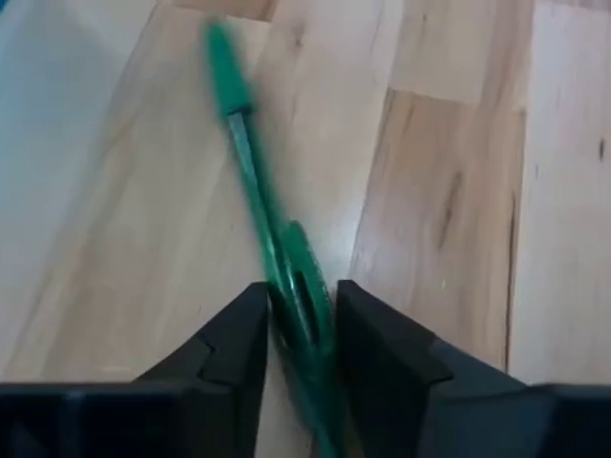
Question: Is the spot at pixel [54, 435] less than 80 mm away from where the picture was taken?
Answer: yes

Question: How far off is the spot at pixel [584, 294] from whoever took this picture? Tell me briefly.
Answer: Somewhere near 100 mm.

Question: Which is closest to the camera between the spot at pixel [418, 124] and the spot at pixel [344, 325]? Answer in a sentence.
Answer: The spot at pixel [344, 325] is the nearer one.

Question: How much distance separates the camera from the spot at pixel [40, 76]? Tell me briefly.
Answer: 115 mm or so.

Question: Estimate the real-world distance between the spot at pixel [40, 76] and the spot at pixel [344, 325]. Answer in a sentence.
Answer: I'd say 111 mm.

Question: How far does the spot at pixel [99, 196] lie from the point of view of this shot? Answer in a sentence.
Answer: I'd say 103 mm.

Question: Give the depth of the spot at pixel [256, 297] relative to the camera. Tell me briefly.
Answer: Looks like 92 mm.

